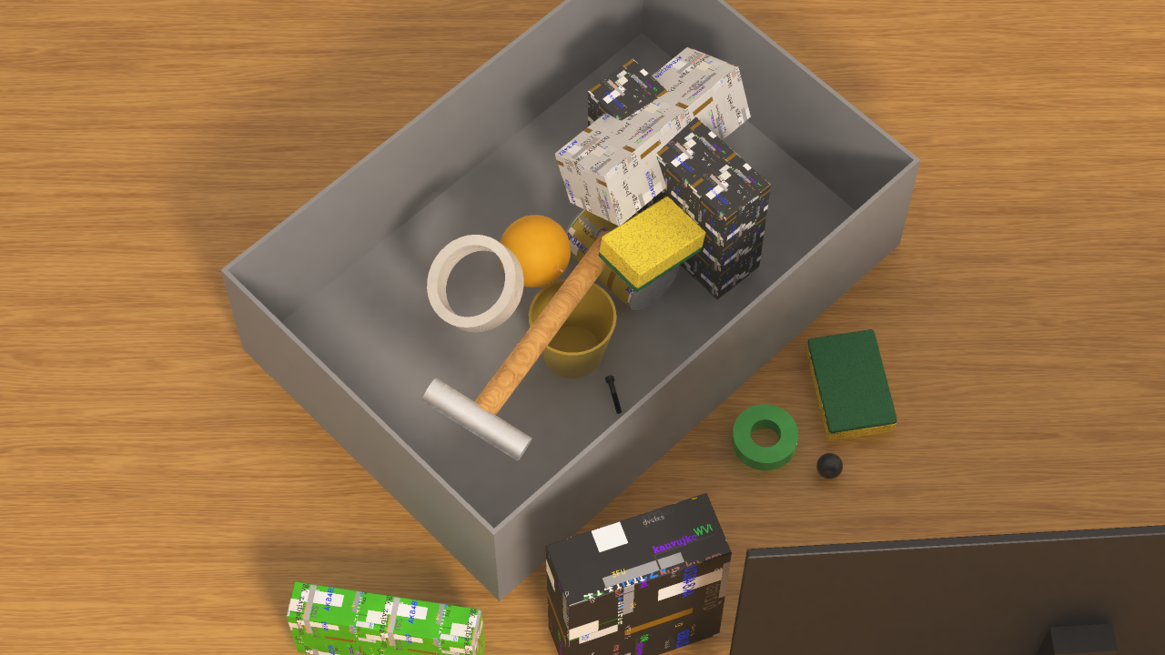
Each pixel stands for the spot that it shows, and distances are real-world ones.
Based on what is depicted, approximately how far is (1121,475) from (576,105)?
0.73 metres

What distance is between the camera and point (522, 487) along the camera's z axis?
2.33 metres

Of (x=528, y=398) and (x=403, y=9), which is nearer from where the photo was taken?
(x=528, y=398)

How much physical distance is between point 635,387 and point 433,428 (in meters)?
0.22

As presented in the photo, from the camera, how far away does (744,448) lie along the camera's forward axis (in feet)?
7.64

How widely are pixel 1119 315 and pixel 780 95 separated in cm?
43.5

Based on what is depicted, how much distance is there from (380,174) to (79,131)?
15.79 inches

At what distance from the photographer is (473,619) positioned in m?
2.15

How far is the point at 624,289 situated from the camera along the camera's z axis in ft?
7.80

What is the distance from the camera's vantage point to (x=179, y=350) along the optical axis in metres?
2.40

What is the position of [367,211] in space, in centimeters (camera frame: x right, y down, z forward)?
(-22.8, -12.3, 239.3)

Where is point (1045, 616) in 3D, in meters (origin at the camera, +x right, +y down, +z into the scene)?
(0.398, 0.248, 1.939)

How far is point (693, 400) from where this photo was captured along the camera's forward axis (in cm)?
229.6

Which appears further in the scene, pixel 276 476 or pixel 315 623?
pixel 276 476

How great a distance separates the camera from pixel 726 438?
235.6cm

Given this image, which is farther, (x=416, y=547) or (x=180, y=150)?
(x=180, y=150)

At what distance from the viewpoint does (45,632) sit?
225.3cm
